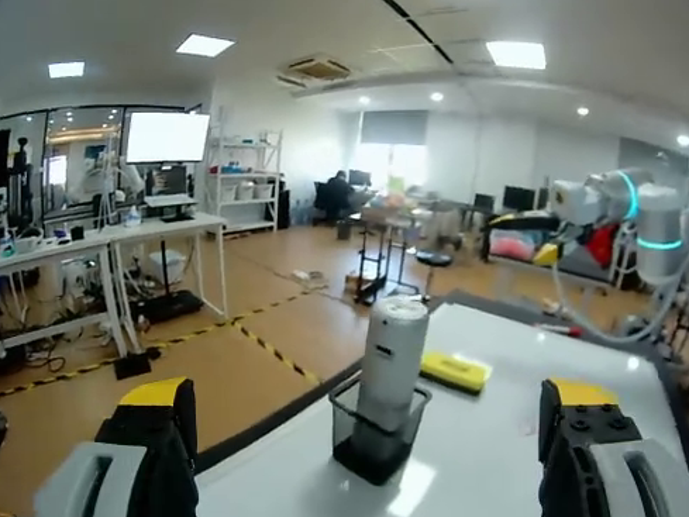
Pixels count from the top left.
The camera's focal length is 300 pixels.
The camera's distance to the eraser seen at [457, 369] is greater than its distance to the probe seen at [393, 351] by 0.194 m.
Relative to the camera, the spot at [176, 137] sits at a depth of 1.740 m.
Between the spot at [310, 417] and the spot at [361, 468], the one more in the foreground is the spot at [361, 468].
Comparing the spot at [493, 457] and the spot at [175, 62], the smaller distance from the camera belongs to the spot at [493, 457].
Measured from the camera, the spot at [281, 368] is 1.609 m away.
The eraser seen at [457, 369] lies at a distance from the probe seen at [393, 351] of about 0.258 m.
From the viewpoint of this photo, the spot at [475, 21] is 1.853 m away.
